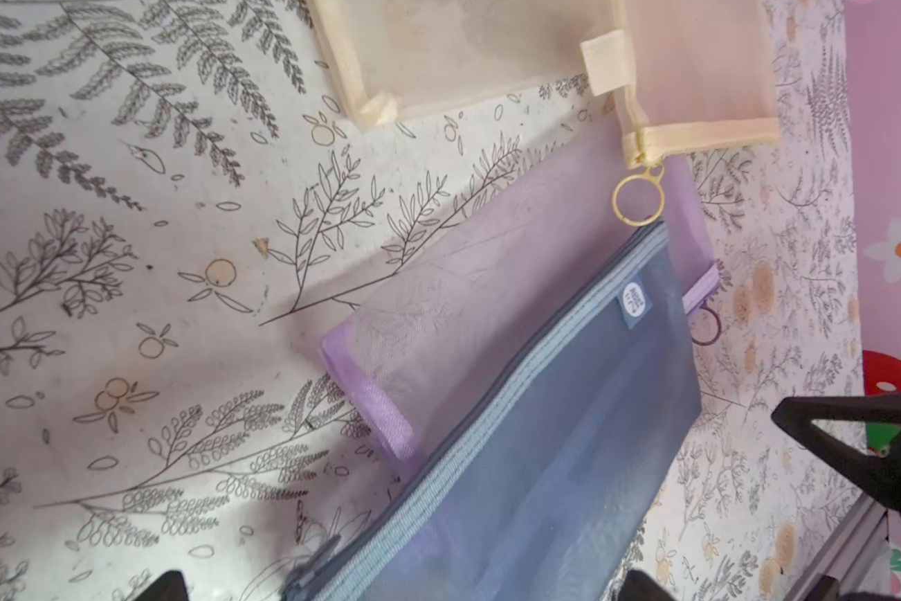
Prompt: Suppose a coordinate system puts the lilac pouch near [419, 353] at a higher x than the small square blue tag near [636, 301]. Toward which image side, right or left, does x increase?
Response: left

Prompt: Which arrow key, right or left, moves a cursor on this image from the lilac pouch near [419, 353] toward the small square blue tag near [636, 301]?
Response: right

